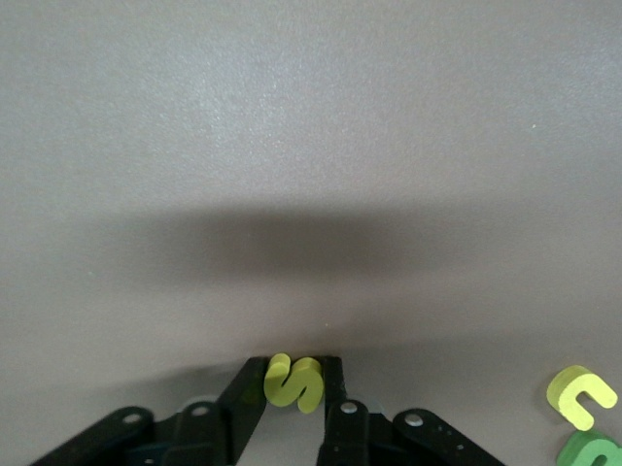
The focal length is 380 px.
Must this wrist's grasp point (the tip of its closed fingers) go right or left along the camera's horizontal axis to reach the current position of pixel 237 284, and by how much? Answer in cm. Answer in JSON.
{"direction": "left", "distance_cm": 2.0}

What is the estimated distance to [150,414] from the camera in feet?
0.365

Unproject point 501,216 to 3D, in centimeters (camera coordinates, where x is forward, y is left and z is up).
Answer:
(15.4, -7.7, 0.8)

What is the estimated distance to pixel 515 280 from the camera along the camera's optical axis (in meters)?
0.159

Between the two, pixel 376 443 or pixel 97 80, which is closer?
pixel 376 443

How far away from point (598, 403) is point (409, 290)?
0.108 metres

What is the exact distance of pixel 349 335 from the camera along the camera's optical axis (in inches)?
6.14

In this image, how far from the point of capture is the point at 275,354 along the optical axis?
0.502ft

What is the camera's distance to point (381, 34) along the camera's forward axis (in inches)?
5.43

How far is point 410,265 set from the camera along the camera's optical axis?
6.04 inches

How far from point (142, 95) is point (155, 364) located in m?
0.103

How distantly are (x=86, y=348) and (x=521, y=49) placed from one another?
205 mm

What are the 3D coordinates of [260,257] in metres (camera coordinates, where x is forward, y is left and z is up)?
(0.148, 0.021, -0.008)

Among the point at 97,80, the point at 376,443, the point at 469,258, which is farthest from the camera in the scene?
the point at 469,258

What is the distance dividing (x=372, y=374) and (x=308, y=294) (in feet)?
0.149

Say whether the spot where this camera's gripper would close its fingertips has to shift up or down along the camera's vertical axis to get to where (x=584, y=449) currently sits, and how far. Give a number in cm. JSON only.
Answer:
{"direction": "down", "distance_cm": 3.4}

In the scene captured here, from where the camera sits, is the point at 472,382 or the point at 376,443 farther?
the point at 472,382

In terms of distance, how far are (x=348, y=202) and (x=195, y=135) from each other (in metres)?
0.062

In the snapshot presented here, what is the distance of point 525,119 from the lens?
0.485 feet

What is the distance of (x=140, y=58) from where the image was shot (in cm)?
13.2

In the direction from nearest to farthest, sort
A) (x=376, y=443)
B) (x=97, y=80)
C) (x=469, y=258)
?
(x=376, y=443) → (x=97, y=80) → (x=469, y=258)

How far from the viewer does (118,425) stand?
0.351 ft

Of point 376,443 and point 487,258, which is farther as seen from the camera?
point 487,258

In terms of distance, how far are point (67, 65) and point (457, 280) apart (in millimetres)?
167

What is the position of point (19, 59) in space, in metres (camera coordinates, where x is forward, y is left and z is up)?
(0.129, 0.101, 0.061)

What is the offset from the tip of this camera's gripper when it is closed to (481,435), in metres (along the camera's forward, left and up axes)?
(0.006, -0.087, -0.028)

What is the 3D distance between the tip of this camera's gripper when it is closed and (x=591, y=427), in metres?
0.143
